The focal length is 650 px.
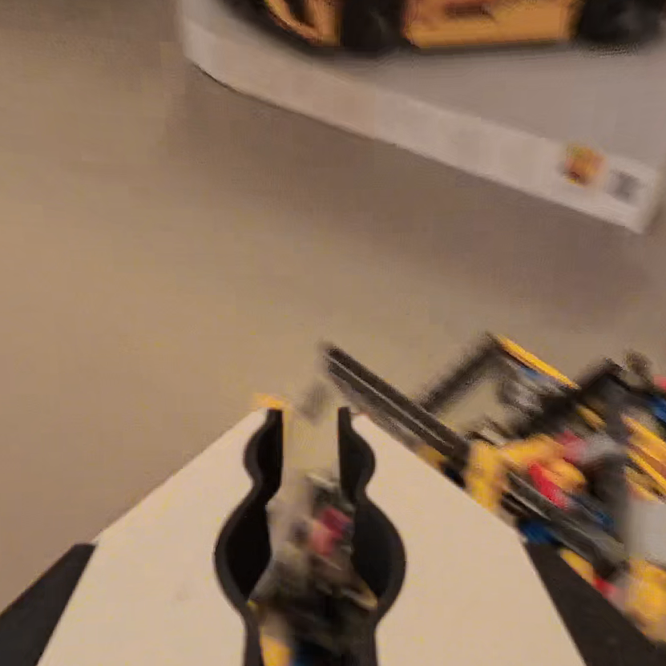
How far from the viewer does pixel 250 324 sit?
0.305 meters

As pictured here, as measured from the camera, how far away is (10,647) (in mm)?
71

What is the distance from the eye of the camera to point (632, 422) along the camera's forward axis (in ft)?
0.879

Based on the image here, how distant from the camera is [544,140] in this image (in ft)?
1.135

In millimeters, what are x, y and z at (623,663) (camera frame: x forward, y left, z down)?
(70, -35, 39)

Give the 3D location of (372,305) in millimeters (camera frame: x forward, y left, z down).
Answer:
(314, -18, -9)

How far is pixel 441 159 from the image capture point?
37.5 centimetres

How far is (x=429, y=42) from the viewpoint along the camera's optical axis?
346 millimetres

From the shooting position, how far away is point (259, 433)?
12.1 centimetres

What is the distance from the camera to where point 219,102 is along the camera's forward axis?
15.89 inches

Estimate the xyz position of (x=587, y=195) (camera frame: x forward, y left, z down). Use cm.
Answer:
(35.0, -12.6, -6.2)

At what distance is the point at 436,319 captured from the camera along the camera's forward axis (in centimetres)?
30.9
